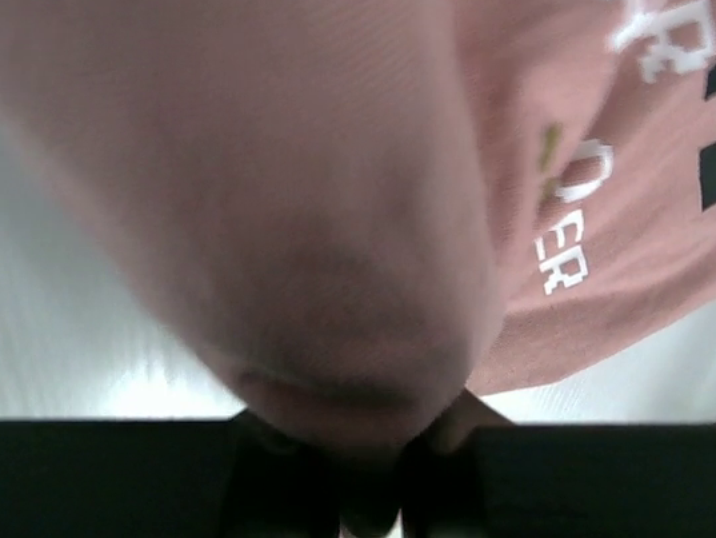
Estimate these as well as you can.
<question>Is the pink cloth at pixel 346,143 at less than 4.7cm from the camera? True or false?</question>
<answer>false</answer>
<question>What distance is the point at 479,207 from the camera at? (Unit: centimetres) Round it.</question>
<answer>16</answer>
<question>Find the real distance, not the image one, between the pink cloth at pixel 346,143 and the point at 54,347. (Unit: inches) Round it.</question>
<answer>3</answer>
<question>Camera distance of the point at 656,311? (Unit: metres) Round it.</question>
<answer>0.24</answer>
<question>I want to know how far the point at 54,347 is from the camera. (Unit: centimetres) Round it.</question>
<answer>12</answer>
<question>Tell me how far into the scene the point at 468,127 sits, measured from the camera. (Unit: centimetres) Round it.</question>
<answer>14</answer>
